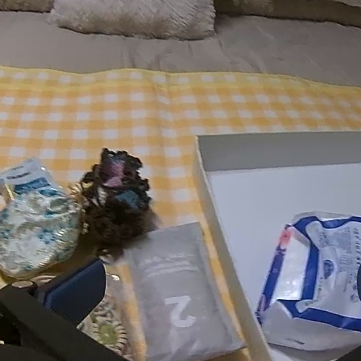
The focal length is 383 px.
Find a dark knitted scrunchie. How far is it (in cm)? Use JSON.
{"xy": [116, 202], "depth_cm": 32.2}
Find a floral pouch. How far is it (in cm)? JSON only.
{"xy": [35, 232], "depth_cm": 27.9}
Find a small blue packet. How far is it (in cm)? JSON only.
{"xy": [20, 177], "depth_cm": 36.3}
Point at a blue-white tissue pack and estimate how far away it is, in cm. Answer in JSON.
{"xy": [321, 276], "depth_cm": 27.3}
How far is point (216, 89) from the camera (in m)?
0.595
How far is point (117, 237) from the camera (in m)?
0.327
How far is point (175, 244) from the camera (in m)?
0.337
